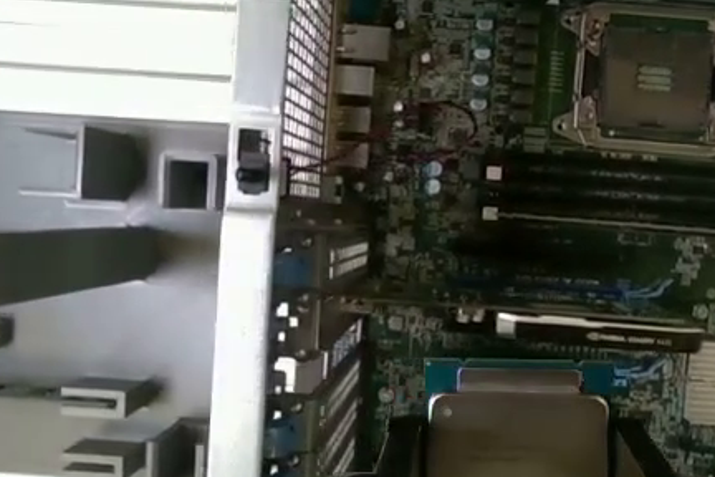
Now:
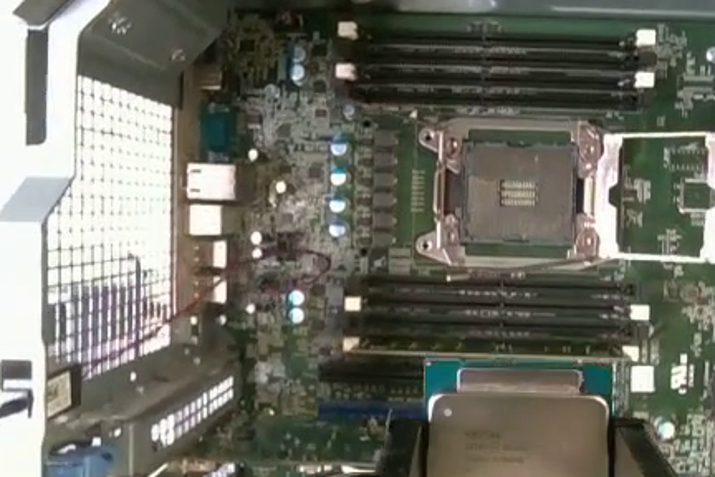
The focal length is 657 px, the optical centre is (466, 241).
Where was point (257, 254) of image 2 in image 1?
[398, 124]
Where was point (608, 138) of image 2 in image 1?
out of view
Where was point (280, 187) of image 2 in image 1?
[425, 58]
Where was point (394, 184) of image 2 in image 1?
[535, 64]
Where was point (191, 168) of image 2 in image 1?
[346, 28]
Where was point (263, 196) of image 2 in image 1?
[404, 69]
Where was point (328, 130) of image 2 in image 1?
[471, 8]
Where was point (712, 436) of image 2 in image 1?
out of view
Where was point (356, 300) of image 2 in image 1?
[498, 170]
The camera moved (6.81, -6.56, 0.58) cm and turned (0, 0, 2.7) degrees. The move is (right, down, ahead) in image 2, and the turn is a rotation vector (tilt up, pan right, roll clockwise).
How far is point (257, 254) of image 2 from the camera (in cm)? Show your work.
In image 1: (398, 124)
Lens distortion: small
With the camera's turn undone = (398, 124) rotated by (0, 0, -2.7) degrees = (393, 127)
Disparity in x = 393 - 257 = 136 px
Pixels from centre = 393 - 466 = -73 px
Depth = (focal length * move right - pixels from centre * move ahead) / disparity = (657 * 6.81 - (-73) * 0.58) / 136 = (4474.17 - (-42.34)) / 136 = 4516.51 / 136 = 33.2 cm
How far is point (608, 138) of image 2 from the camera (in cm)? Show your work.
In image 1: out of view, so can't triangulate
Depth by eye ~ 32.6 cm
